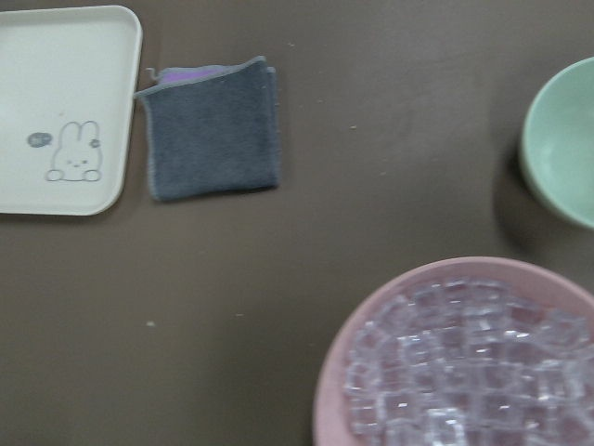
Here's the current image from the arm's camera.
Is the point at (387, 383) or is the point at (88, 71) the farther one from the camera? The point at (88, 71).
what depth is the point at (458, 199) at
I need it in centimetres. About 37.4 cm.
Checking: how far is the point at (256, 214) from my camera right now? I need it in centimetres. About 39.8 cm.
